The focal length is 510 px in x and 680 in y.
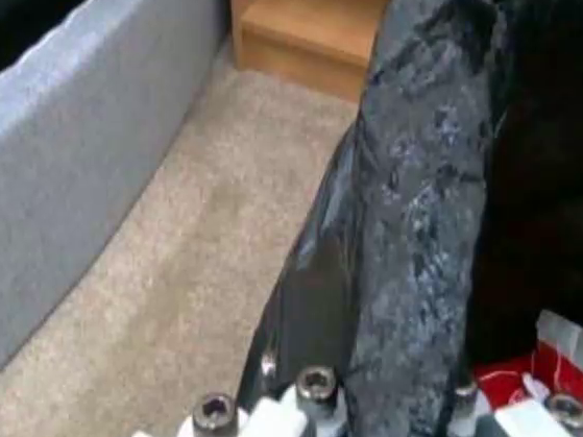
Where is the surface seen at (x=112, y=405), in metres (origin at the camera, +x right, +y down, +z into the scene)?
(-0.175, 0.137, 0.492)

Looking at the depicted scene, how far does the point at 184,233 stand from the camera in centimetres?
62.1

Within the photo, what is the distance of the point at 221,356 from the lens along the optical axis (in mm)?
526

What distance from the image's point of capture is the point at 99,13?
552mm

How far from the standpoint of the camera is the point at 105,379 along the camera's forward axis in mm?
508

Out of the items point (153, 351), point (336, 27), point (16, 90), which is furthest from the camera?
point (336, 27)

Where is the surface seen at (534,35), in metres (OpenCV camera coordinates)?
(0.065, -0.036, 0.135)

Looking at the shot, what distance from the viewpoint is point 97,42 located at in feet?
1.742

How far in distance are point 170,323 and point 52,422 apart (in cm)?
13.3

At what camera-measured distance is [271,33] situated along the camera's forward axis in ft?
2.527

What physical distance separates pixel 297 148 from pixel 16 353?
0.392 m

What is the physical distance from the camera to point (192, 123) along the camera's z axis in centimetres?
73.8

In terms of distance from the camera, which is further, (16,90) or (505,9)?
(16,90)

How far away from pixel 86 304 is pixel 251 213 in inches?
8.20

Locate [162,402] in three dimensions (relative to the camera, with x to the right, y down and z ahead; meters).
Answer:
(-0.127, 0.135, 0.494)

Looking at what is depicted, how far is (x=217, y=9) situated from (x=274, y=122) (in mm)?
165

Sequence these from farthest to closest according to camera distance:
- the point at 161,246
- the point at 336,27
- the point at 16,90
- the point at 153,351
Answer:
the point at 336,27, the point at 161,246, the point at 153,351, the point at 16,90

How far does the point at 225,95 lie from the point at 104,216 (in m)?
0.262

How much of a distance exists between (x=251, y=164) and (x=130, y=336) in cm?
24.4

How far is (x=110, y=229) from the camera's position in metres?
0.602

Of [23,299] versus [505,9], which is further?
[23,299]

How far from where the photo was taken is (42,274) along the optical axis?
1.710ft

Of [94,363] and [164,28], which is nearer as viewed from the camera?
[94,363]
